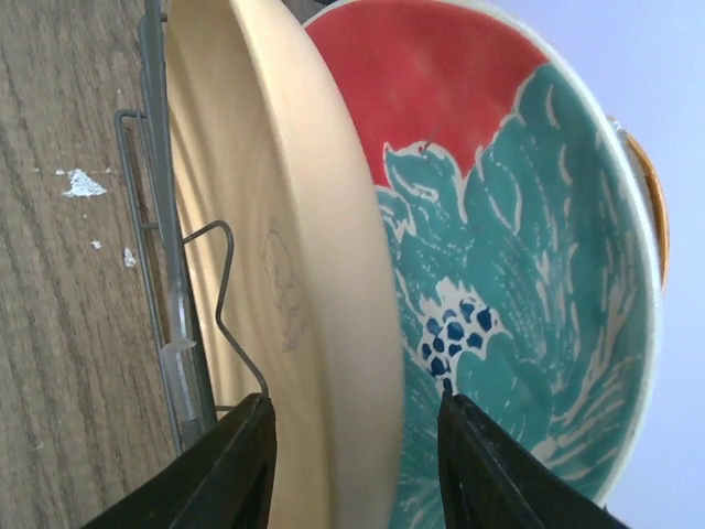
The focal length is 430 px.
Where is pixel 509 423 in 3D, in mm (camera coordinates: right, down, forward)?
(52, 52, 140)

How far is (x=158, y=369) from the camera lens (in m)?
0.223

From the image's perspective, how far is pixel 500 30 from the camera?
4.48 inches

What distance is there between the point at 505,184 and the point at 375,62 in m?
0.064

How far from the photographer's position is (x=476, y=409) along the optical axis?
8.2 cm

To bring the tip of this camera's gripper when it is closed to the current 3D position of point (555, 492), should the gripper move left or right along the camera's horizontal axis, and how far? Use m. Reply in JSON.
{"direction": "right", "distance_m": 0.025}

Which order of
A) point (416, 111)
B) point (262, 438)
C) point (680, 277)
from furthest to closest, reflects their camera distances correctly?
1. point (680, 277)
2. point (416, 111)
3. point (262, 438)

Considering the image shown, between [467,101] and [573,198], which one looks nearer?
[573,198]

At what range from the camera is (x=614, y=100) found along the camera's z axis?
42.6 cm

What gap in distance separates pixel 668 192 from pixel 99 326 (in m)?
0.480

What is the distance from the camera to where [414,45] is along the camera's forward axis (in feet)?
0.453

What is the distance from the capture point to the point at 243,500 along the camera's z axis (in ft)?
0.256

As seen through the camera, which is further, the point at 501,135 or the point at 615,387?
the point at 501,135

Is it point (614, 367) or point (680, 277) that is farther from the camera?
point (680, 277)

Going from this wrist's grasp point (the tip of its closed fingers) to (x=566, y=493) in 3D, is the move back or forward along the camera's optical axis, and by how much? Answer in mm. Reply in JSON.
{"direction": "back", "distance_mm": 40}

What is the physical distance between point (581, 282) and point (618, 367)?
0.075 ft

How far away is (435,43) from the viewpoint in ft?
0.433

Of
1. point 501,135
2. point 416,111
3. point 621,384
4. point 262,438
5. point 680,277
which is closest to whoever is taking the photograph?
point 262,438

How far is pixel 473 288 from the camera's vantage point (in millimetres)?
147

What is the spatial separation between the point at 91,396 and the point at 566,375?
0.203m

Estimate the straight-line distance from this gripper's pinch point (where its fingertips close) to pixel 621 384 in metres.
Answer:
0.066

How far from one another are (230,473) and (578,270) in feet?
0.323

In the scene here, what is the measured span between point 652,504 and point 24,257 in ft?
1.961

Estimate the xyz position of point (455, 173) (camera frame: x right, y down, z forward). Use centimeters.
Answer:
(3.6, -3.1, 14.5)

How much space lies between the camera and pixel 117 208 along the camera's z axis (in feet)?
0.738

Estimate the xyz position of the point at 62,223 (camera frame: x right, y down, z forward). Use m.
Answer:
(-0.140, -0.020, 0.207)

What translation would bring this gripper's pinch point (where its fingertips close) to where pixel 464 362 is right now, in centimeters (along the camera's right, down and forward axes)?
(3.9, 0.0, 5.8)
